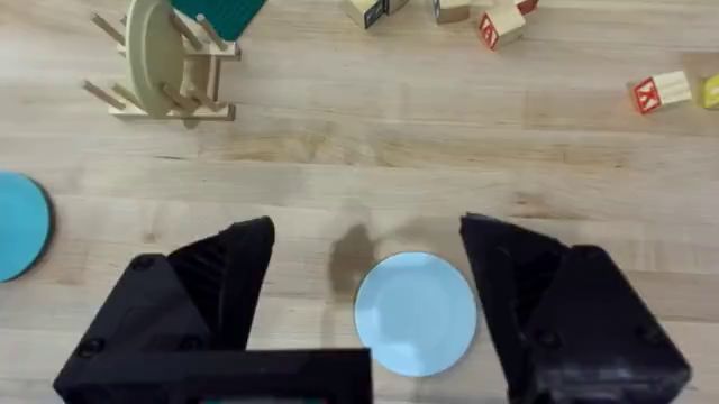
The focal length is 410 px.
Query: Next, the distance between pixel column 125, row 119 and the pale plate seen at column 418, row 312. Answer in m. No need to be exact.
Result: 0.37 m.
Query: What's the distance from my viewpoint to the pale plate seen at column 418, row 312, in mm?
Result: 391 mm.
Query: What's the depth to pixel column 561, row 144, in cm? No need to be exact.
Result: 42 cm.
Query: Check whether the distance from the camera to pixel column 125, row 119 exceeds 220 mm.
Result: Yep.
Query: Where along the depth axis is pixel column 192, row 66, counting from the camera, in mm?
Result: 434 mm.
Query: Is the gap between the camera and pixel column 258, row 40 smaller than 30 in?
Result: Yep.
